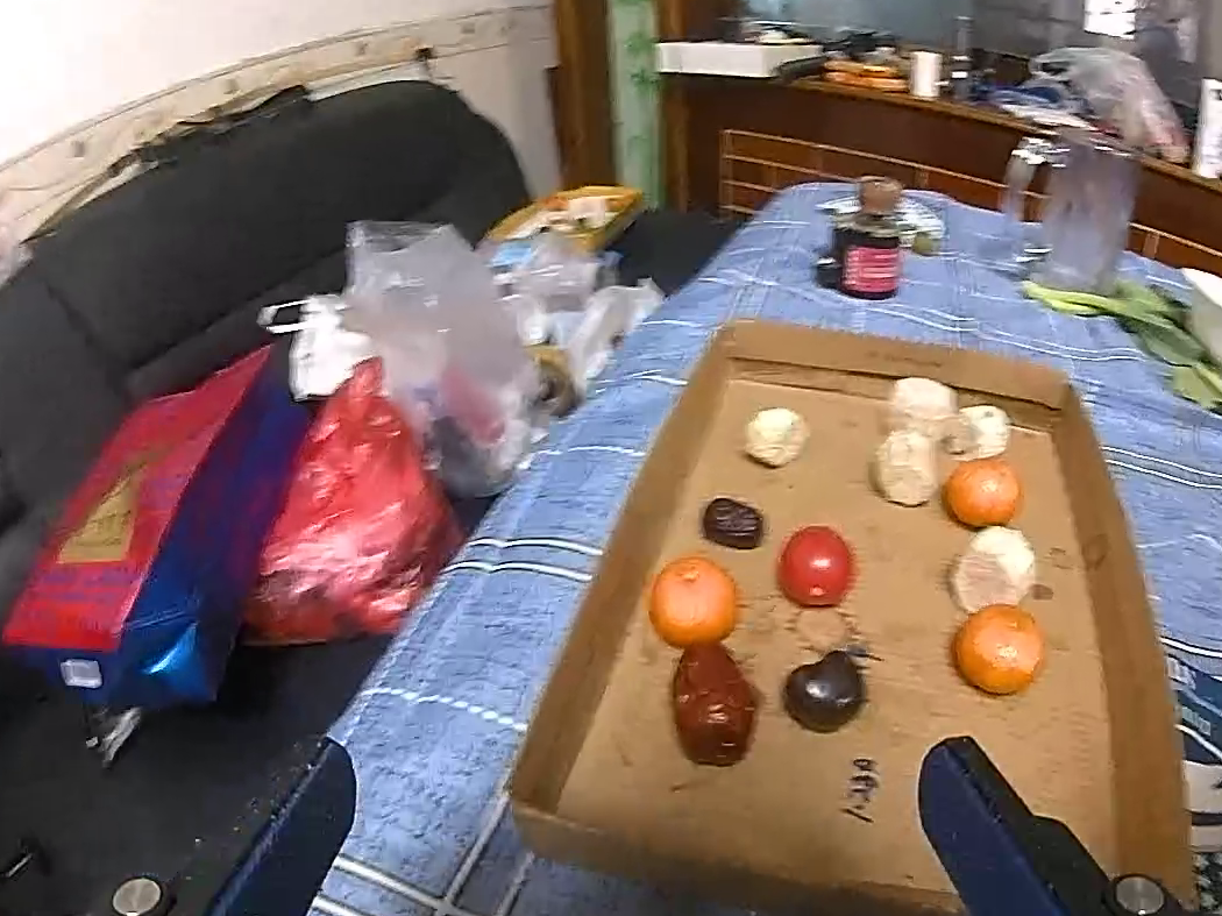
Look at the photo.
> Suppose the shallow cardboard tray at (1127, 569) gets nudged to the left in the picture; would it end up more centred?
yes
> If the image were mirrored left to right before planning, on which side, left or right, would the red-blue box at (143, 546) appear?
right
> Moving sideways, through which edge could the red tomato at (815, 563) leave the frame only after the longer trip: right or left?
left
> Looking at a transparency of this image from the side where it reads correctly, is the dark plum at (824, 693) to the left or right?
right
